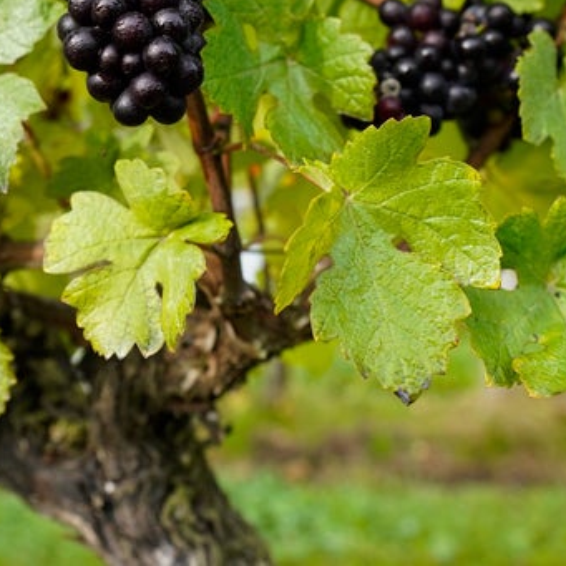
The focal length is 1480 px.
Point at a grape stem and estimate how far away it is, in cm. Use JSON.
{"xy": [216, 196], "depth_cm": 71.6}
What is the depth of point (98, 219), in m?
0.666
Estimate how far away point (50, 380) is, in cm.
92.6
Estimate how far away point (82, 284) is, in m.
0.655
